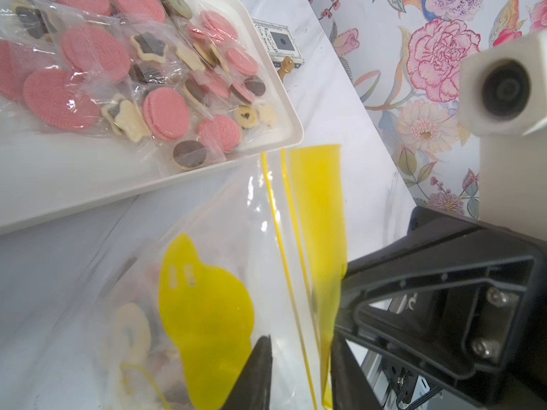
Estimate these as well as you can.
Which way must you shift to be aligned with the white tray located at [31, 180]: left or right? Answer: With respect to the fingers, the white tray is located on the left.
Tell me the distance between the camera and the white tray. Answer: The distance from the camera to the white tray comes out to 0.174 m.
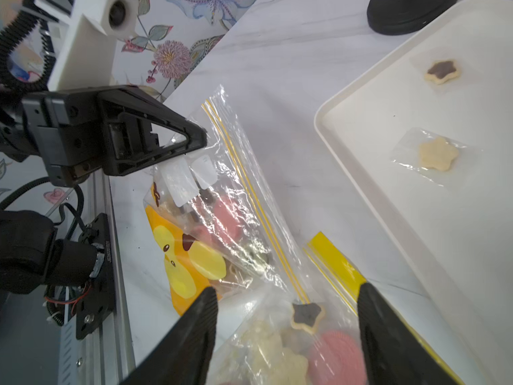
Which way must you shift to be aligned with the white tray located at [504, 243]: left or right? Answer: With respect to the fingers, the white tray is located on the right.
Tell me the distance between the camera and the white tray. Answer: The distance from the camera to the white tray comes out to 0.163 m.
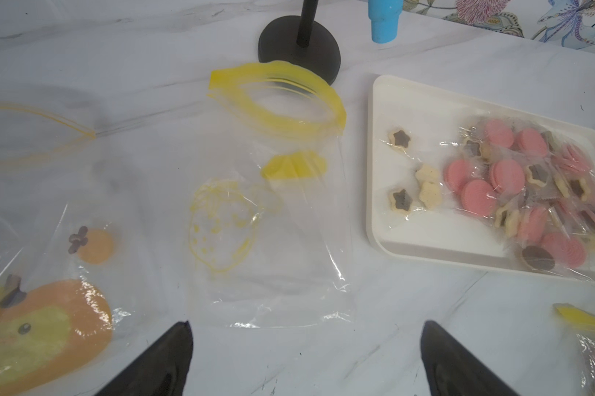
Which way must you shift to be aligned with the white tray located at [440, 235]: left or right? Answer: With respect to the fingers, the white tray is located on the right.
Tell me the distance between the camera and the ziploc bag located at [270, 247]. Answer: The distance from the camera to the ziploc bag located at [270, 247] comes out to 0.250 m.
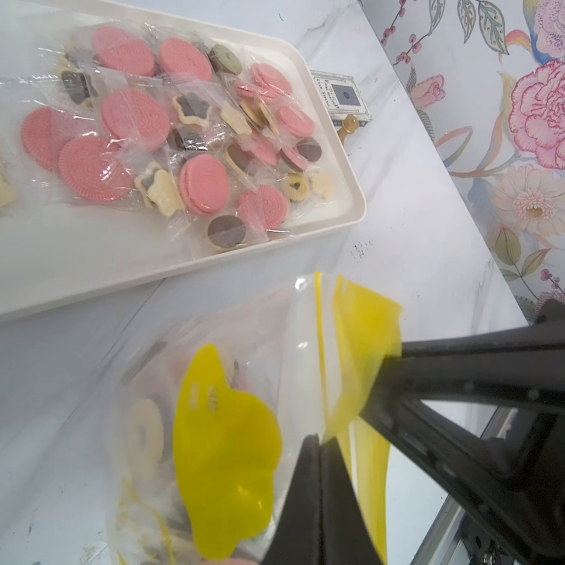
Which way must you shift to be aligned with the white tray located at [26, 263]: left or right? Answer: With respect to the fingers, the white tray is located on the left.
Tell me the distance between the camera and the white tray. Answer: The distance from the camera to the white tray comes out to 0.194 m.
